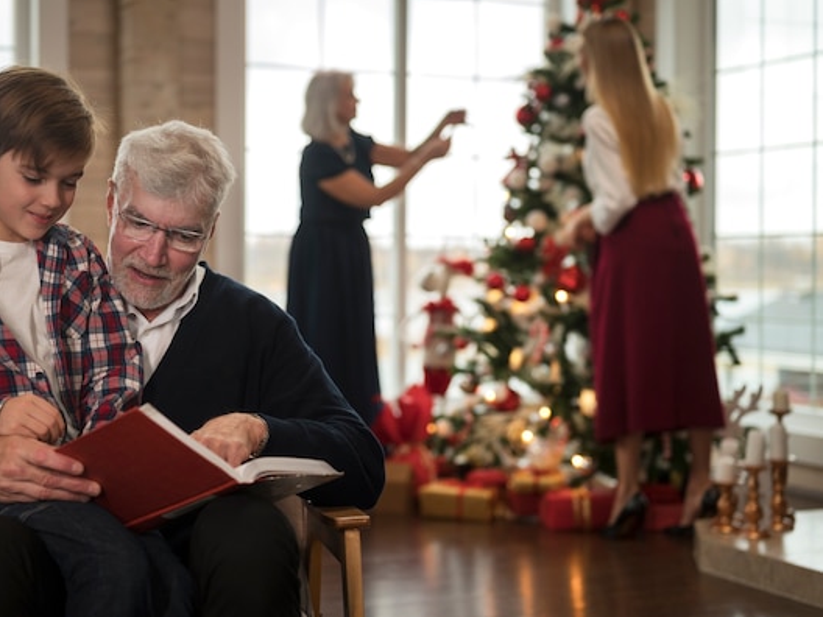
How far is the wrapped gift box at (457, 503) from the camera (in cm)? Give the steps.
Endpoints: (417, 496), (496, 503)
Physical span ≈ 29.2 cm
Span in pixels = √((496 − 417)² + (503 − 496)²) = 79 px
Focal length ≈ 1370 px
Depth = focal length × physical span ÷ span in pixels = 1370 × 29.2 ÷ 79 = 506.4 cm
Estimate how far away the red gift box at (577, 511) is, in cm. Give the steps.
Endpoints: (539, 508), (612, 505)
Physical span ≈ 26.0 cm
Span in pixels = √((612 − 539)² + (508 − 505)²) = 73 px
Depth = focal length × physical span ÷ span in pixels = 1370 × 26.0 ÷ 73 = 487.9 cm
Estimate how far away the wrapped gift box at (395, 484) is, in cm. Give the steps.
Endpoints: (394, 459), (394, 515)
Physical span ≈ 21.3 cm
Span in pixels = 515 − 459 = 56 px
Depth = focal length × physical span ÷ span in pixels = 1370 × 21.3 ÷ 56 = 521.1 cm
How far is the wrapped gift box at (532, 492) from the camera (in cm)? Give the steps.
Endpoints: (506, 485), (566, 485)
Physical span ≈ 22.6 cm
Span in pixels = 566 − 506 = 60 px
Depth = focal length × physical span ÷ span in pixels = 1370 × 22.6 ÷ 60 = 516.0 cm
